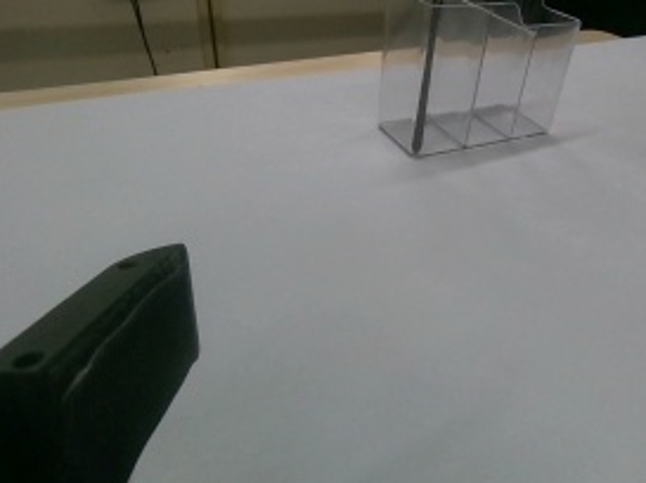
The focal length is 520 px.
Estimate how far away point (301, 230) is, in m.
0.281
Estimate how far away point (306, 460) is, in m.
0.177
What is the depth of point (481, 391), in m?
0.205
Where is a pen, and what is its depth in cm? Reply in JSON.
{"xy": [424, 91], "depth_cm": 32.6}
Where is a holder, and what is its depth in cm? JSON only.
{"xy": [505, 43], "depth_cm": 33.0}
